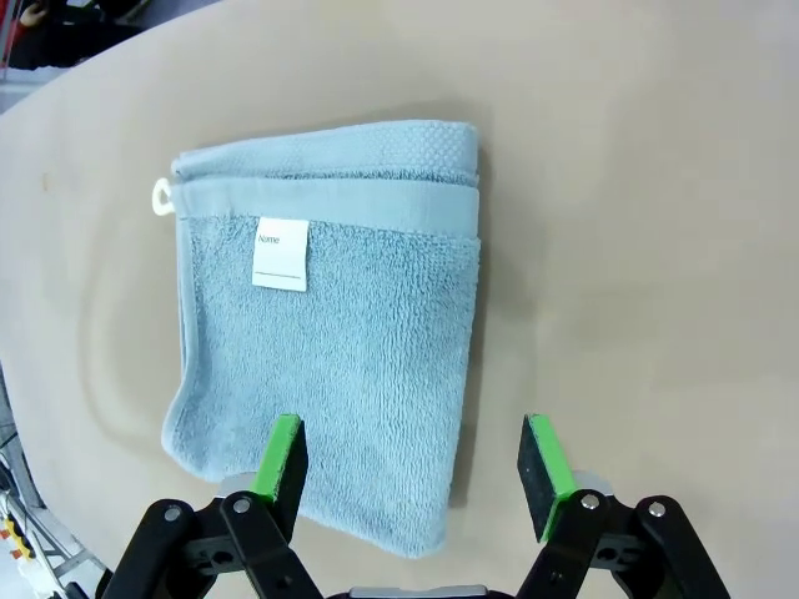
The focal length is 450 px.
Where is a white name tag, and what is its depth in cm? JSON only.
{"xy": [281, 240], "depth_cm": 20.2}
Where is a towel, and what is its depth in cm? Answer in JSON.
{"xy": [362, 352], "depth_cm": 18.9}
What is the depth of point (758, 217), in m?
0.134
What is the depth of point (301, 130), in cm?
20.3
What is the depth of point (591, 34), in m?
0.146
